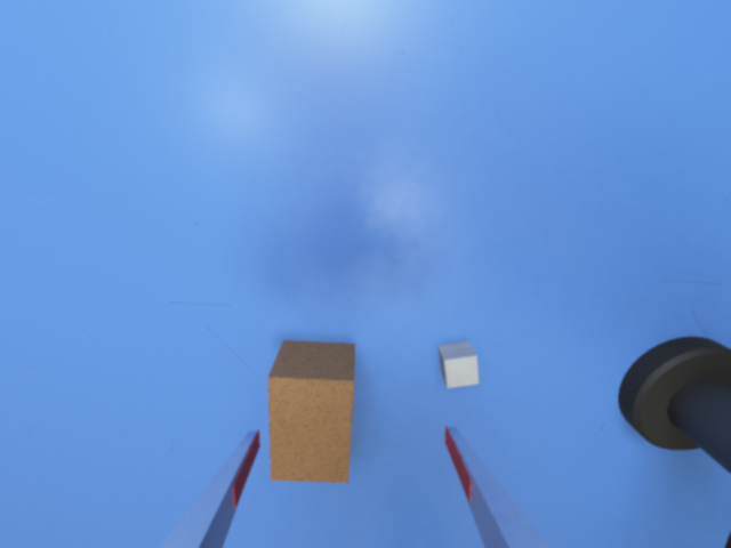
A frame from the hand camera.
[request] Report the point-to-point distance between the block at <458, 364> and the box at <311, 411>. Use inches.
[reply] 4.1 in
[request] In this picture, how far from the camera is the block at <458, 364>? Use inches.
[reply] 9.9 in
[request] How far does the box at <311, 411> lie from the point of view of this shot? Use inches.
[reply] 9.0 in
